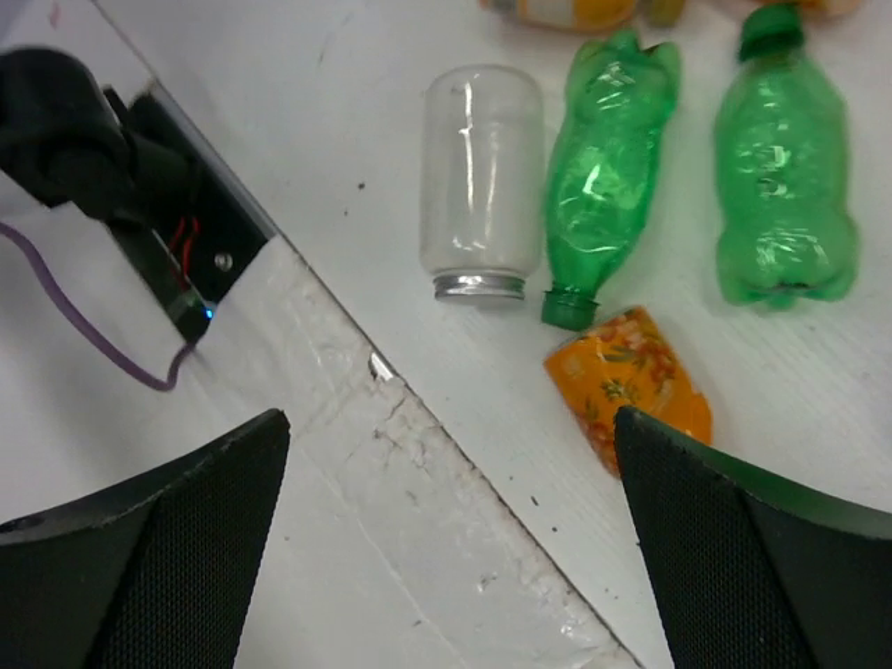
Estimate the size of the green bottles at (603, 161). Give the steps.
Physical size: about 16.2 cm
Opposite edges: (563, 326), (635, 35)
Size in the image = sqrt((635 - 563)^2 + (326 - 35)^2) = 300 px
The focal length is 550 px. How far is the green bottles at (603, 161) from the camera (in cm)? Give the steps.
Depth = focal length * physical size / size in the image = 550 * 16.2 / 300 = 29.7 cm
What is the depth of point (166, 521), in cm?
8.8
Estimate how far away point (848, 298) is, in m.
0.287
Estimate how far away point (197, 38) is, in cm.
46.6
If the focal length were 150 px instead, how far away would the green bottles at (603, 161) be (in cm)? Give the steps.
Depth = focal length * physical size / size in the image = 150 * 16.2 / 300 = 8.1 cm
